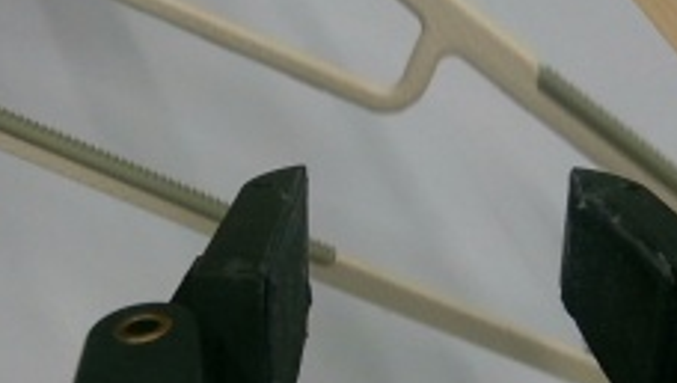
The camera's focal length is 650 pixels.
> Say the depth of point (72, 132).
About 0.274 m
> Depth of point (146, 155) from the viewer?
About 0.276 m
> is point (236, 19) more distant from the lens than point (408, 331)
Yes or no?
Yes
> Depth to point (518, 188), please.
About 0.313 m
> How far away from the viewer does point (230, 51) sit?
About 0.299 m
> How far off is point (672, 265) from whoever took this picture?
About 0.071 m
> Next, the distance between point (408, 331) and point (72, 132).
About 0.162 m
